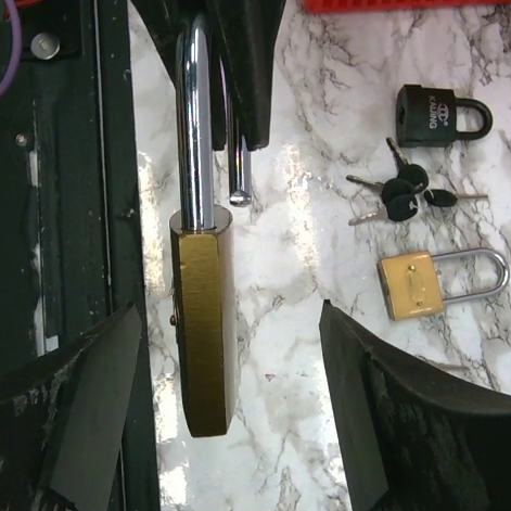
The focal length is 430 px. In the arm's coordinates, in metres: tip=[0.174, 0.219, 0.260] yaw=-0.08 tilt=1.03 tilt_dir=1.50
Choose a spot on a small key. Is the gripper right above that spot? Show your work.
Small key: at (436, 197)
Where the gripper would land: (228, 319)
Error right in the image ~ 0.179 m
Error up in the image ~ 0.116 m
Image right, in the arm's axes = (cos(yaw), sin(yaw)) = (cos(-0.08), sin(-0.08)) = (0.997, -0.080)
Image up, in the arm's axes = (-sin(yaw), cos(yaw)) = (0.080, 0.997)
Move = error right * image right + error up * image up = 0.179 * (0.997, -0.080) + 0.116 * (0.080, 0.997) = (0.188, 0.101) m
Target = tip + move = (0.174, 0.219) + (0.188, 0.101) = (0.362, 0.320) m
Length of the move = sqrt(0.188**2 + 0.101**2) = 0.213 m
Lined up (within 0.02 m)? 0.213 >= 0.02, so no
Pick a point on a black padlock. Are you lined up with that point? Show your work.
Black padlock: at (424, 114)
Where the gripper would land: (228, 319)
Error right in the image ~ 0.169 m
Error up in the image ~ 0.191 m
Image right, in the arm's axes = (cos(yaw), sin(yaw)) = (cos(-0.08), sin(-0.08)) = (0.997, -0.080)
Image up, in the arm's axes = (-sin(yaw), cos(yaw)) = (0.080, 0.997)
Move = error right * image right + error up * image up = 0.169 * (0.997, -0.080) + 0.191 * (0.080, 0.997) = (0.184, 0.177) m
Target = tip + move = (0.174, 0.219) + (0.184, 0.177) = (0.358, 0.396) m
Length of the move = sqrt(0.184**2 + 0.177**2) = 0.255 m
Lined up (within 0.02 m)? 0.255 >= 0.02, so no
